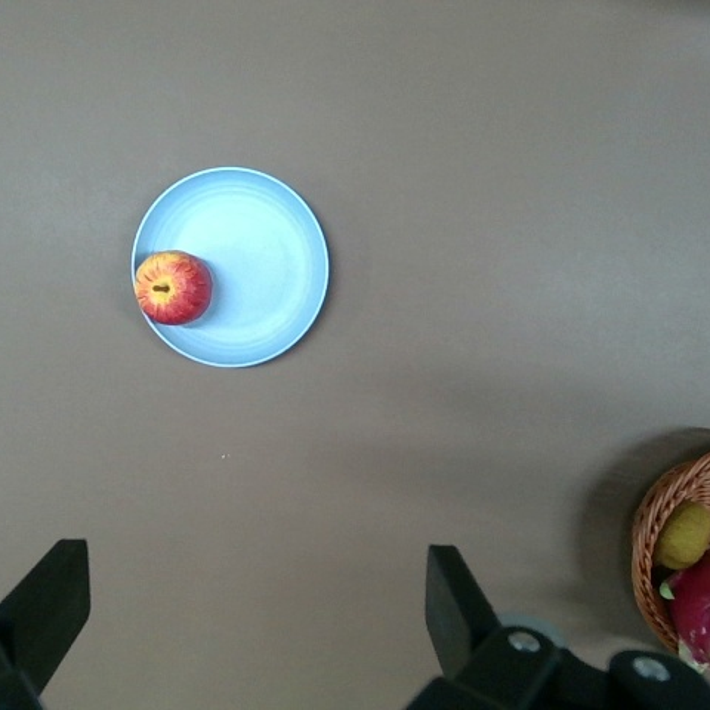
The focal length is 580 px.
[request] Looking at the apple, how wide is it? A rough figure will do.
[reply] It's about 73 mm across.
[request] Distance of the blue plate at (235, 218) relative to the apple at (173, 280)? A rough figure will do.
[reply] ~96 mm
